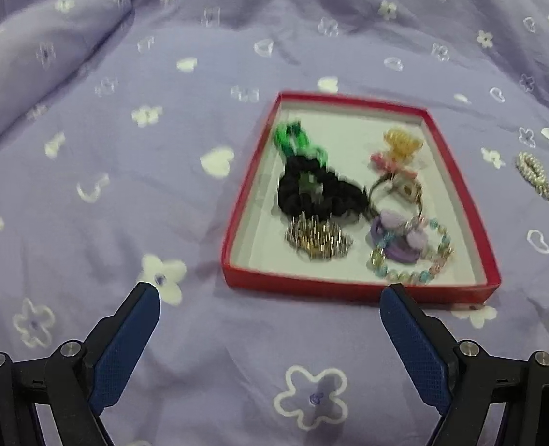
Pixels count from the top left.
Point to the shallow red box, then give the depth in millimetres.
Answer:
[267, 242], 243 millimetres
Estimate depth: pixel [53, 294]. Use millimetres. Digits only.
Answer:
201
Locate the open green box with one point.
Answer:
not in the image
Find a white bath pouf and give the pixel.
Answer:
not in this picture
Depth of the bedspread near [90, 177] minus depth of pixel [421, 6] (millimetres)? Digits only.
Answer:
-173
